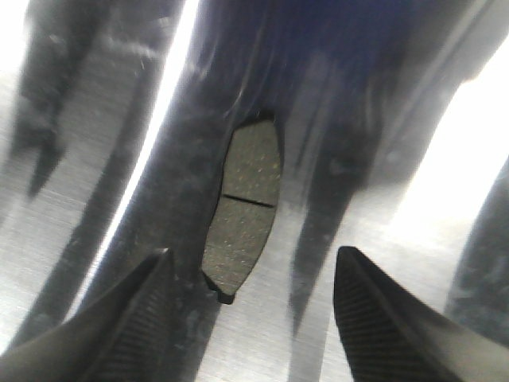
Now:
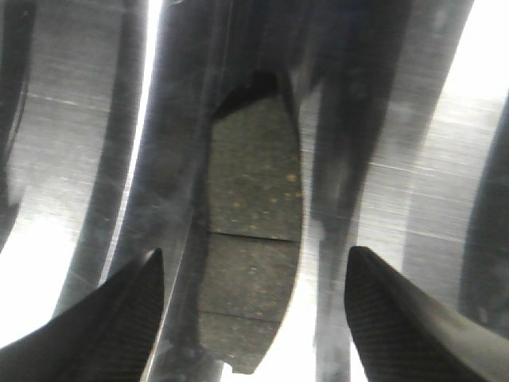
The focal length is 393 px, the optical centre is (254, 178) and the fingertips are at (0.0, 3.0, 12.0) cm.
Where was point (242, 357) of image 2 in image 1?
[228, 284]
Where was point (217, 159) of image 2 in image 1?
[233, 150]
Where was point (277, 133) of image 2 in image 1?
[270, 140]
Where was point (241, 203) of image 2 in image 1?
[243, 177]
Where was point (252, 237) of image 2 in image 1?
[246, 200]
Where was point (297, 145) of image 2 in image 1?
[281, 151]
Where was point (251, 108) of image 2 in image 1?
[258, 124]
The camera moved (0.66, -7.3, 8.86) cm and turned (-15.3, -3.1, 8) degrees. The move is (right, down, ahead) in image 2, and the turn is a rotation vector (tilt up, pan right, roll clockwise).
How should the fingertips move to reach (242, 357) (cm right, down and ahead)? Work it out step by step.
Same point in image 1: (228, 284)
Lens distortion: small
With the camera's turn undone = (228, 284) rotated by (15.3, 3.1, -8) degrees = (257, 178)
Disparity in y = 178 − 357 = -179 px
Pixels from centre = 178 − 178 = 0 px
Depth = (focal length × move down − pixels from centre × move ahead) / disparity = (393 × (-7.3) − 0 × 8.86) / (-179) = (-2868.9 − 0) / (-179) = -2868.9 / (-179) = 16.0 cm
Right of the camera = (x − centre x) × depth / focal length = (242 − 254) × 16.0 / 393 = -0.5 cm
Down from the camera = (y − centre y) × depth / focal length = (357 − 178) × 16.0 / 393 = 7.3 cm
From the fingertips = (right, down, depth) − fingertips = (-0.5, 7.3, 16.0) − (0.0, 3.0, 12.0) = (-0.5, 4.3, 4.0) cm
Would the fingertips close on that exact spot? no
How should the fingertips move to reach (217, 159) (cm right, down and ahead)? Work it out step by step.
Same point in image 1: (233, 150)
Lens distortion: small
With the camera's turn undone = (233, 150) rotated by (15.3, 3.1, -8) degrees = (242, 42)
Disparity in y = 42 − 159 = -117 px
Pixels from centre = 42 − 178 = -136 px
Depth = (focal length × move down − pixels from centre × move ahead) / disparity = (393 × (-7.3) − (-136) × 8.86) / (-117) = (-2868.9 − (-1204.96)) / (-117) = -1663.94 / (-117) = 14.2 cm
Right of the camera = (x − centre x) × depth / focal length = (217 − 254) × 14.2 / 393 = -1.3 cm
Down from the camera = (y − centre y) × depth / focal length = (159 − 178) × 14.2 / 393 = -0.7 cm
From the fingertips = (right, down, depth) − fingertips = (-1.3, -0.7, 14.2) − (0.0, 3.0, 12.0) = (-1.3, -3.7, 2.2) cm
Would the fingertips close on that exact spot? no
